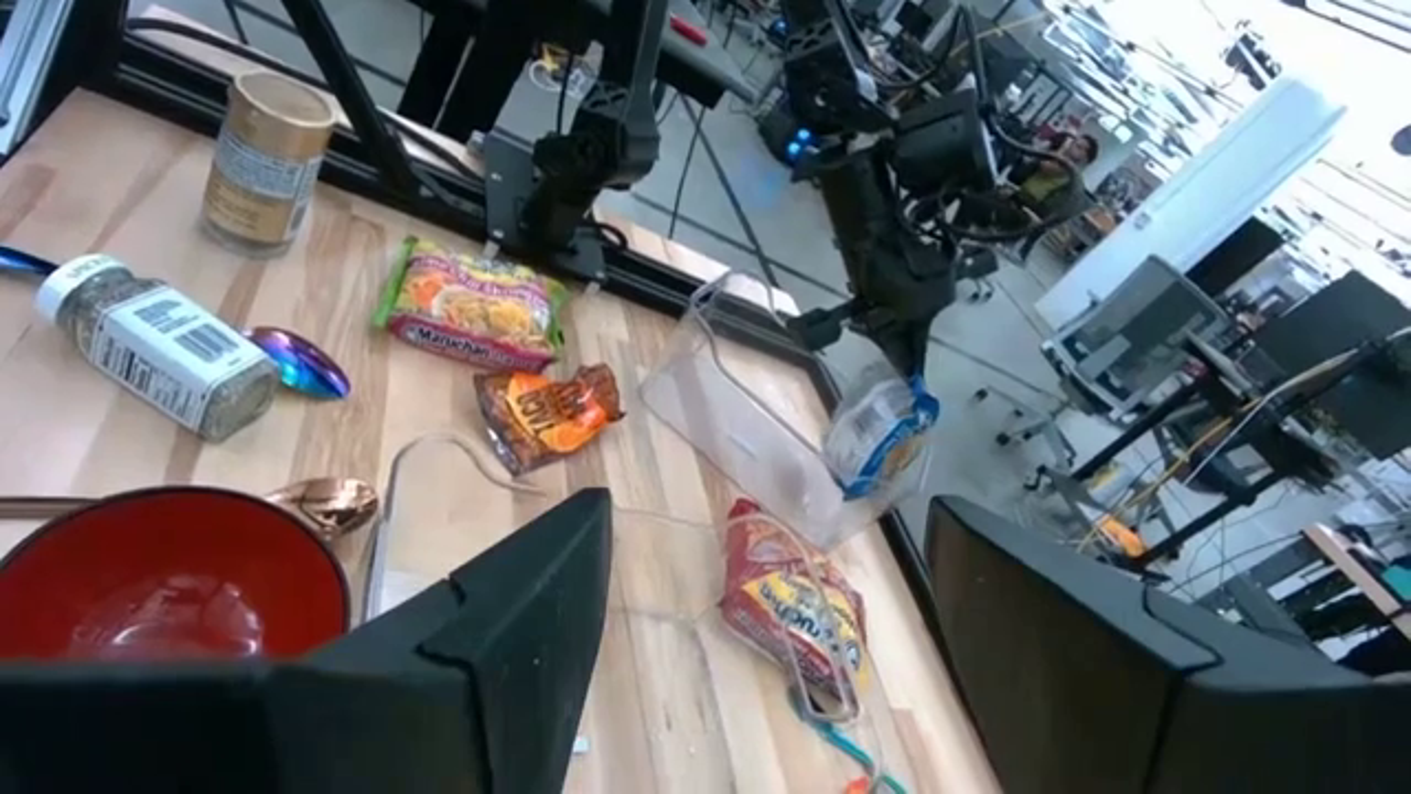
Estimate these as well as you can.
<question>How wide does the jar at pixel (x=148, y=338) measure (centimetres)? Just the number.</question>
<answer>5.4</answer>
<question>Planning a pinch grasp: is the packet at pixel (x=545, y=415) narrower than the 16 cm finger gap?</question>
<answer>yes</answer>
